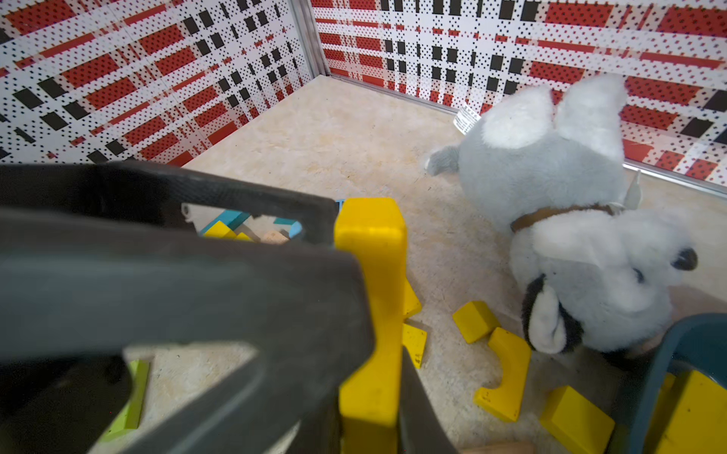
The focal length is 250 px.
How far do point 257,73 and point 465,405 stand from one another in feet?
2.252

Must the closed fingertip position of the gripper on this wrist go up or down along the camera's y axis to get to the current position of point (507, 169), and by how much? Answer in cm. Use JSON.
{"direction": "up", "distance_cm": 10.0}

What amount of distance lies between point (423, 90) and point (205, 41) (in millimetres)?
442

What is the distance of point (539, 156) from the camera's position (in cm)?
23.4

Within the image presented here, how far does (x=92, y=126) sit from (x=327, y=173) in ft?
1.333

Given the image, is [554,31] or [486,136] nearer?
[486,136]

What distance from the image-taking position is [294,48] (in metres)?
0.625

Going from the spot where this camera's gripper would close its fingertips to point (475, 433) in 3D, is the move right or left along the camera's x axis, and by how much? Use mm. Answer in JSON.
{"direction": "right", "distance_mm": 89}

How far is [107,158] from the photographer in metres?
0.462

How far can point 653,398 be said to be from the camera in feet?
0.500

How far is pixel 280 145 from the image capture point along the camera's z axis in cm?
49.5

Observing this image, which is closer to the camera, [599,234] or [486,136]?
[599,234]

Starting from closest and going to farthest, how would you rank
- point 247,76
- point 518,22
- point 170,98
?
point 518,22 → point 170,98 → point 247,76

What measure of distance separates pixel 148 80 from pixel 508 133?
593 millimetres

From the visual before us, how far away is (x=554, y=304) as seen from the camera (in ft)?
0.625

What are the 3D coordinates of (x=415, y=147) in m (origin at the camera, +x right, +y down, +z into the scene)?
(0.083, -0.118, 0.427)

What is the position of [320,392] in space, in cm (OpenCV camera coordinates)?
(-0.7, 2.5, 4.1)

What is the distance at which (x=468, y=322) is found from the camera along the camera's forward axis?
0.247m

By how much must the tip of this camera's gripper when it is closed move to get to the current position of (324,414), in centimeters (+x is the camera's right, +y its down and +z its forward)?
(-1.1, -0.4, -2.9)

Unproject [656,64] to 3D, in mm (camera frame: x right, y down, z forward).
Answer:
(347, -177, 303)

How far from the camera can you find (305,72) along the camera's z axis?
26.51 inches

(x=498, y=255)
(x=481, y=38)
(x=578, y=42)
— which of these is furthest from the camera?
(x=481, y=38)

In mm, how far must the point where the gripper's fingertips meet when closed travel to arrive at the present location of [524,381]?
174

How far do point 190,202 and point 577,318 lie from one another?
0.245 m

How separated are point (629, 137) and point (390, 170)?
1.116 feet

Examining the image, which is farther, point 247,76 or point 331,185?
point 247,76

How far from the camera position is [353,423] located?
6.8 centimetres
